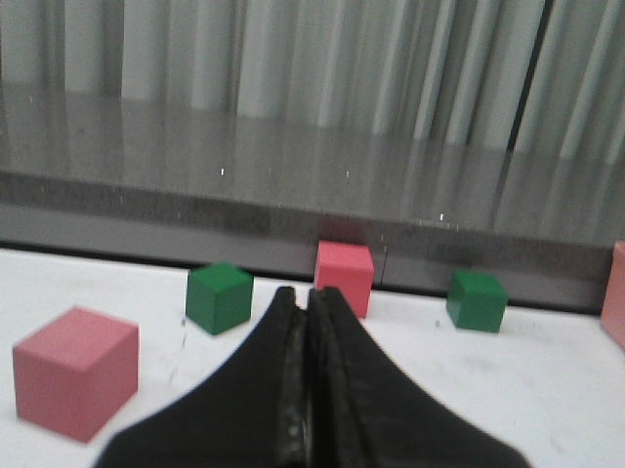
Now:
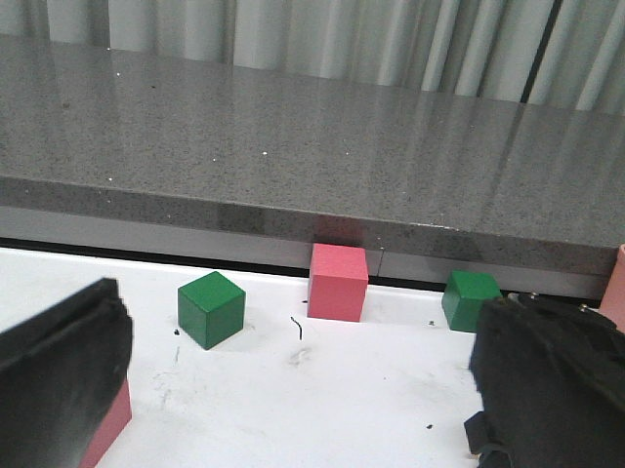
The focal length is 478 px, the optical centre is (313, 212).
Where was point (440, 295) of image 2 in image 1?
[444, 300]
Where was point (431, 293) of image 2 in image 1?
[435, 299]
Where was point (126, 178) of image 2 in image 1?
[138, 182]
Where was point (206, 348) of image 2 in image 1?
[213, 334]
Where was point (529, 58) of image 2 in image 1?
[513, 109]
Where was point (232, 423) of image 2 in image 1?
hidden
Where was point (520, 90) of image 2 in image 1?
[507, 139]
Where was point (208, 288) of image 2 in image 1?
[217, 272]
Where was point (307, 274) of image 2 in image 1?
[310, 277]
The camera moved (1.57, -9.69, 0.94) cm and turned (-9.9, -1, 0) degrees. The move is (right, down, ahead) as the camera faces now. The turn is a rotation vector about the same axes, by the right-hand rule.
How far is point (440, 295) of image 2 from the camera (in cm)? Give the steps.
Match in image 1: (444, 300)
Lens distortion: small
Without the rotation = (444, 300) rotated by (9.9, 1, 0) degrees = (451, 217)
Shift in y = 217 - 295 = -78 px
Pixels from centre = 217 - 212 = 5 px
Depth = (focal length × move down - pixels from centre × move ahead) / shift = (478 × (-9.69) - 5 × 0.94) / (-78) = (-4631.82 - 4.7) / (-78) = -4636.52 / (-78) = 59.4 cm
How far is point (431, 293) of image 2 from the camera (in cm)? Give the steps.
Match in image 1: (435, 299)
Lens distortion: small
Without the rotation = (435, 299) rotated by (9.9, 1, 0) degrees = (442, 216)
Shift in y = 216 - 293 = -77 px
Pixels from centre = 216 - 212 = 4 px
Depth = (focal length × move down - pixels from centre × move ahead) / shift = (478 × (-9.69) - 4 × 0.94) / (-77) = (-4631.82 - 3.76) / (-77) = -4635.58 / (-77) = 60.2 cm
